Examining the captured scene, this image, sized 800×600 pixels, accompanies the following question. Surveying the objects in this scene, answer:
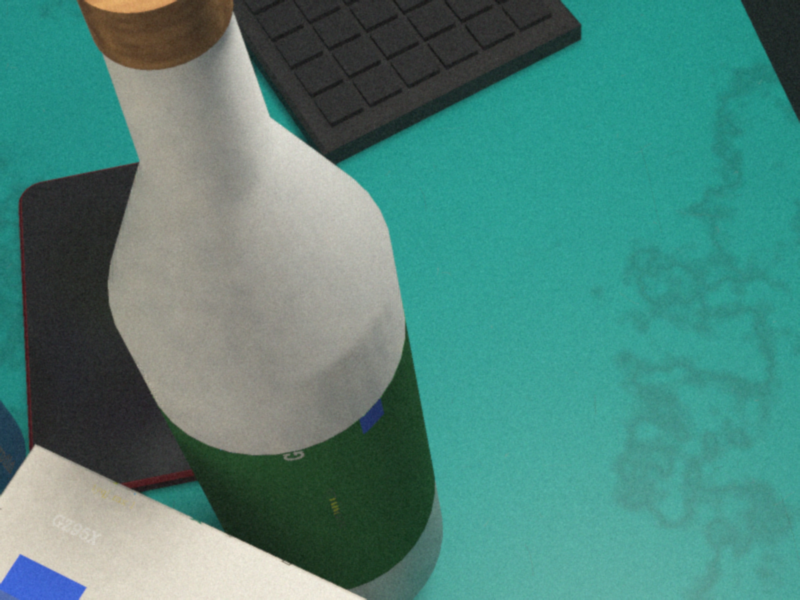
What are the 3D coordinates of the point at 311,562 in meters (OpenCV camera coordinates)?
(-0.028, 0.084, 0.465)

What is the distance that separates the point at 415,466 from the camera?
459mm

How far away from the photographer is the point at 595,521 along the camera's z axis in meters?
0.535

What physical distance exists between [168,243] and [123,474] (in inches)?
9.16

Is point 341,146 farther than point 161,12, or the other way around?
point 341,146

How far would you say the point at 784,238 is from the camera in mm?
590

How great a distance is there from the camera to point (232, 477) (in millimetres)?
414

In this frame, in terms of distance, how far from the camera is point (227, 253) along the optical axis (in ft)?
1.116

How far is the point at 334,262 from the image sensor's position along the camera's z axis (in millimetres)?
358

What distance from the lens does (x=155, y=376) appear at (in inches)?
14.73

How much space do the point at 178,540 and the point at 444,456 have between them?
0.183m

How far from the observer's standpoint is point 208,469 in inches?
16.48

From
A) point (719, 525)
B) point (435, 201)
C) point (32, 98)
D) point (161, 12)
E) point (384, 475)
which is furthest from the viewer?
point (32, 98)

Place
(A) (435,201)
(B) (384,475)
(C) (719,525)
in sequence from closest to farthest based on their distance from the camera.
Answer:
1. (B) (384,475)
2. (C) (719,525)
3. (A) (435,201)

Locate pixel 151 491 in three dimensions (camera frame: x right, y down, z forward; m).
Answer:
(-0.095, 0.074, 0.559)

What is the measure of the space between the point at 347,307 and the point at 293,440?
0.047m

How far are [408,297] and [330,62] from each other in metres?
0.118

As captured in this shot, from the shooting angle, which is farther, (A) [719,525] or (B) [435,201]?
(B) [435,201]

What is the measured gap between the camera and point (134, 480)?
0.553 metres

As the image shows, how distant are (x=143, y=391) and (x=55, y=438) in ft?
0.125

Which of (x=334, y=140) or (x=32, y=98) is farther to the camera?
(x=32, y=98)

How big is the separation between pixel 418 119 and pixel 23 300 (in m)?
0.185

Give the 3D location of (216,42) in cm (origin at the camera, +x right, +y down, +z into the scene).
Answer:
(-3.7, -5.2, 29.5)
